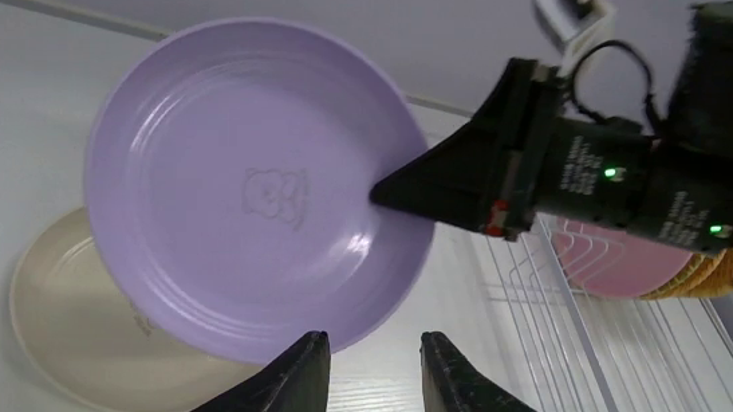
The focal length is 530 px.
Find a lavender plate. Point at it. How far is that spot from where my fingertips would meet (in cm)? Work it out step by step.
Where the fingertips would meet: at (373, 340), depth ≈ 14.9 cm
Lavender plate: at (239, 148), depth ≈ 29.9 cm
Ahead = object depth − fingertip depth = 29.9 − 14.9 = 15.0 cm
Right of the fingertips ≈ -8.2 cm
Down from the fingertips ≈ -9.3 cm
Total distance = √(ahead² + right² + down²) = √(15.0² + (-8.2)² + (-9.3)²) = 19.5 cm
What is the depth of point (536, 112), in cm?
27.6
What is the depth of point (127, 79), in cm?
25.5
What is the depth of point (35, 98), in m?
0.472
